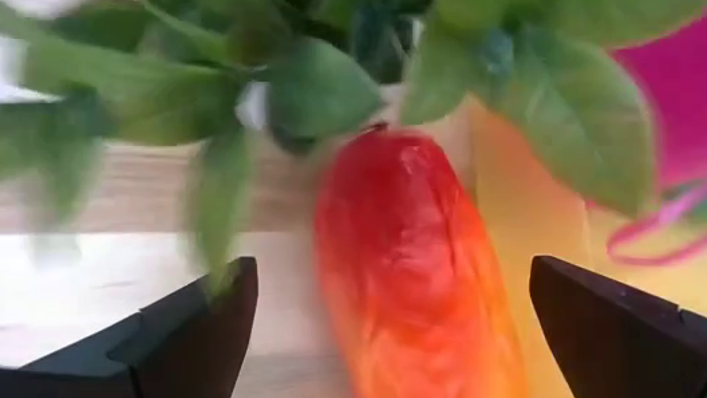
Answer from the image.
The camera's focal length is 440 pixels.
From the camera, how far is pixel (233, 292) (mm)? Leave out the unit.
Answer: 89
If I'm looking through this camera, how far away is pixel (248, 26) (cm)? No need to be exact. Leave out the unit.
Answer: 7
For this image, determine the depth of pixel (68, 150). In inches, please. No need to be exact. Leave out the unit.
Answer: 3
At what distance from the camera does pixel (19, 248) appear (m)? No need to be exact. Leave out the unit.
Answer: 0.14
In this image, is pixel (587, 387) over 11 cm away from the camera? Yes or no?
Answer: no
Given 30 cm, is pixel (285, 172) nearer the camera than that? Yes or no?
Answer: yes
